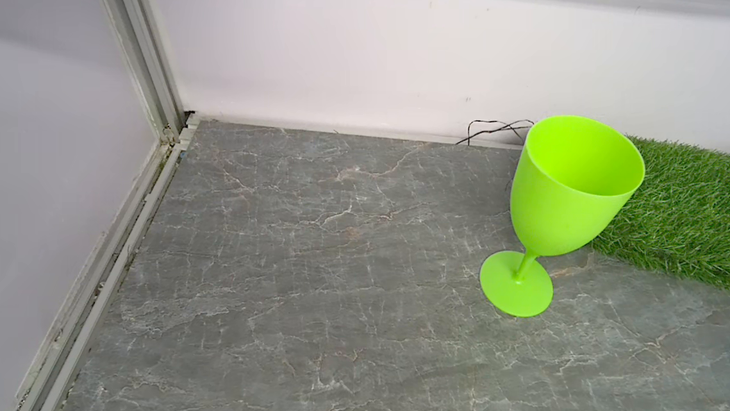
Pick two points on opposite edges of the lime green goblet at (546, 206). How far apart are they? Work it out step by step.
Real size ≈ 18.1 cm
Opposite edges: (483, 291), (608, 126)
Size in the image = √((608 - 483)² + (291 - 126)²) = 207 px
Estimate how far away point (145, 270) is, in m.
0.435
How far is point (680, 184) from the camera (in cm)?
48.4
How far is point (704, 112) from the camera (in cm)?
55.1
